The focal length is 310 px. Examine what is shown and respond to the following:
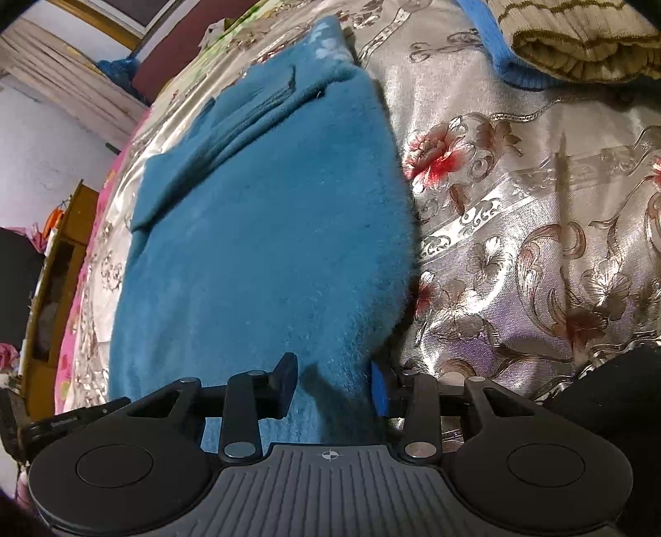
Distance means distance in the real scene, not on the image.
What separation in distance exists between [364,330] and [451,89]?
0.589 ft

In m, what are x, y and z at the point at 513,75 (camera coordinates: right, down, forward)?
(0.121, -0.141, 0.144)

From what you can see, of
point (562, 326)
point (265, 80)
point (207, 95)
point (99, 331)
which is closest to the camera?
point (562, 326)

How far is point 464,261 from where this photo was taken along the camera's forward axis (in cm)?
13.8

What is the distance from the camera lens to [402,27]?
0.226 m

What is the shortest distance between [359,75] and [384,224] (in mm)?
157

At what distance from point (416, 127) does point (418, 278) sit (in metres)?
0.114

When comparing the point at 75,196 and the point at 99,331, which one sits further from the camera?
the point at 75,196

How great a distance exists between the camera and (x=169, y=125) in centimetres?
57.2

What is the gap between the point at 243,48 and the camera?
1.850ft

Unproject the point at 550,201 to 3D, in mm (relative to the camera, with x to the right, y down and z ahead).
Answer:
(98, -38, 110)

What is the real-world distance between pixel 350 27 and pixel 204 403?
1.458 ft

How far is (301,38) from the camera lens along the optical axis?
0.372m

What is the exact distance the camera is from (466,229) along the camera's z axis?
0.467 ft

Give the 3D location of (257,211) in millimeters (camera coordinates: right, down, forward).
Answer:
(-63, -61, 246)

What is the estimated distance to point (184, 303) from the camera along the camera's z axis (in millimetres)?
263

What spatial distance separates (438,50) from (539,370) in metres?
0.246

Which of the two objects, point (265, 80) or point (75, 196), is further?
point (75, 196)

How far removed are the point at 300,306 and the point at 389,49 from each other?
0.249 metres

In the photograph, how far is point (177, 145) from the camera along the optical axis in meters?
0.457

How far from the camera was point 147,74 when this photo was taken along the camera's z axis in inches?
61.75

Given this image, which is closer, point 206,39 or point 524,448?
point 524,448

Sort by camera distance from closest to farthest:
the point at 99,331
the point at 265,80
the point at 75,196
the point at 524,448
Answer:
the point at 524,448 < the point at 265,80 < the point at 99,331 < the point at 75,196
